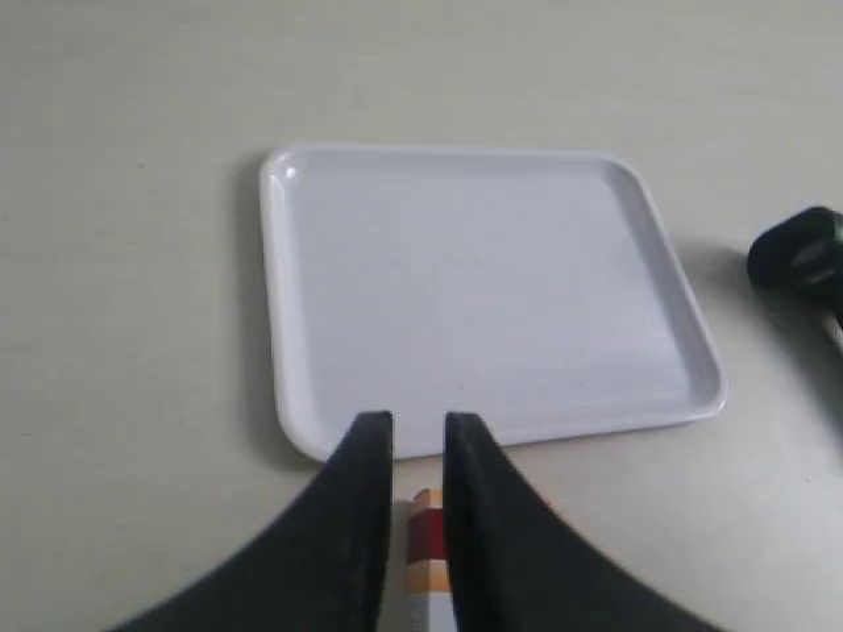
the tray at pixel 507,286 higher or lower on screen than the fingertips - Higher.
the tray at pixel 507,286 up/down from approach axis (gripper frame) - Down 64 mm.
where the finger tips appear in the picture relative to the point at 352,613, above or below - Above.
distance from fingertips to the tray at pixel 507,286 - 274 mm.
